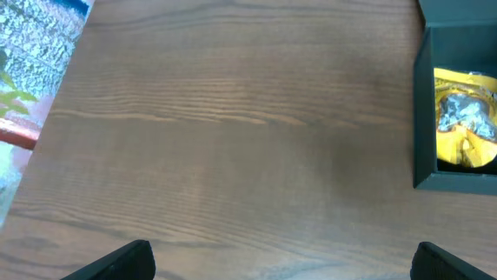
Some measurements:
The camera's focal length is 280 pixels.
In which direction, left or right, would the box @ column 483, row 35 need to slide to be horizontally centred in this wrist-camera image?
left
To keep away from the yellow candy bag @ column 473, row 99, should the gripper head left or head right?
left
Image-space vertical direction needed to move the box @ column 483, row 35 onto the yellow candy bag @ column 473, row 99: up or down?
down
